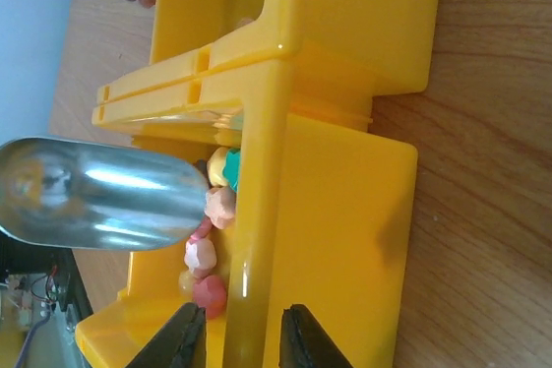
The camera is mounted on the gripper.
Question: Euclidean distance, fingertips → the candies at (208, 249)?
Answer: About 13.0 cm straight-line.

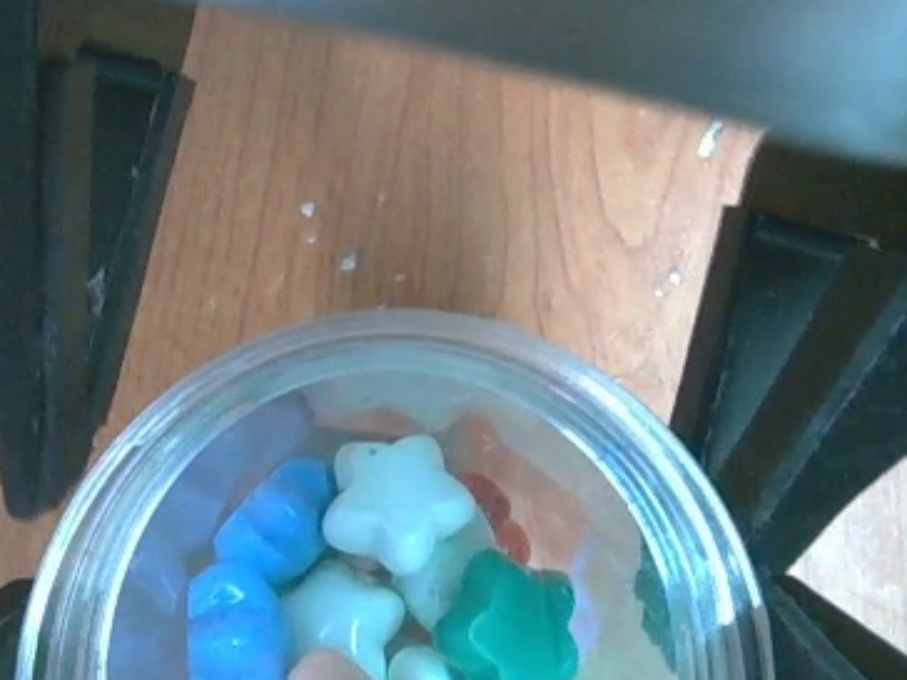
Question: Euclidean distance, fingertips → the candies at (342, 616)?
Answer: About 5.4 cm straight-line.

